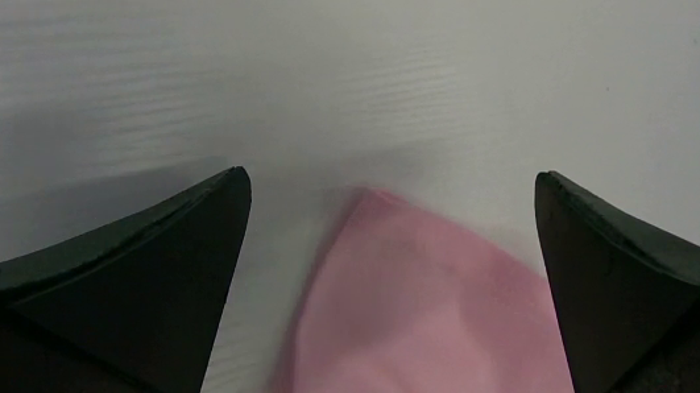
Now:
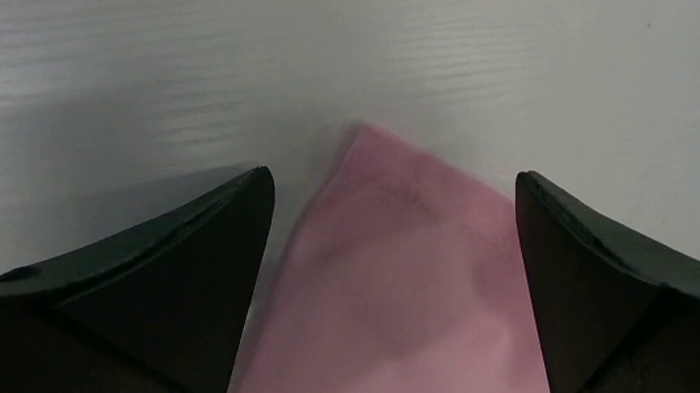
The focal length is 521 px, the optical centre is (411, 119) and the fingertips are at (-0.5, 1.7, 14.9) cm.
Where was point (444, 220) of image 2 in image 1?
[440, 268]
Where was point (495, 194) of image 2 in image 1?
[487, 242]
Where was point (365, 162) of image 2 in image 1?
[368, 221]
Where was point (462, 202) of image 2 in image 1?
[456, 251]
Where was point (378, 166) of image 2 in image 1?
[379, 224]
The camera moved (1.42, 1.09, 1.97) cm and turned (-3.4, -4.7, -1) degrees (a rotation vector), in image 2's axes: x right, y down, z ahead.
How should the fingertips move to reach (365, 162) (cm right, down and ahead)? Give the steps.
In image 1: (368, 221)
Lens distortion: small
With the camera's turn undone = (368, 221) rotated by (3.4, 4.7, 1) degrees = (410, 189)
Disparity in x = 410 - 365 = 45 px
Pixels from centre = 410 - 411 = -1 px
Depth = (focal length * move right - pixels from centre * move ahead) / disparity = (521 * 1.42 - (-1) * 1.97) / 45 = (739.82 - (-1.97)) / 45 = 741.79 / 45 = 16.5 cm
Right of the camera = (x - centre x) * depth / focal length = (365 - 411) * 16.5 / 521 = -1.5 cm
Down from the camera = (y - centre y) * depth / focal length = (162 - 119) * 16.5 / 521 = 1.4 cm
From the fingertips = (right, down, depth) - fingertips = (-1.5, 1.4, 16.5) - (-0.5, 1.7, 14.9) = (-1.0, -0.3, 1.6) cm
Is that point where the fingertips would close? maybe
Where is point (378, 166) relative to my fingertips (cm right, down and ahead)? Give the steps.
In image 1: (379, 224)
Lens distortion: small
With the camera's turn undone = (379, 224) rotated by (3.4, 4.7, 1) degrees = (420, 192)
Disparity in x = 420 - 378 = 42 px
Pixels from centre = 420 - 411 = 9 px
Depth = (focal length * move right - pixels from centre * move ahead) / disparity = (521 * 1.42 - 9 * 1.97) / 42 = (739.82 - 17.73) / 42 = 722.09 / 42 = 17.2 cm
Right of the camera = (x - centre x) * depth / focal length = (378 - 411) * 17.2 / 521 = -1.1 cm
Down from the camera = (y - centre y) * depth / focal length = (166 - 119) * 17.2 / 521 = 1.6 cm
From the fingertips = (right, down, depth) - fingertips = (-1.1, 1.6, 17.2) - (-0.5, 1.7, 14.9) = (-0.6, -0.1, 2.3) cm
Is that point where the fingertips would close? no
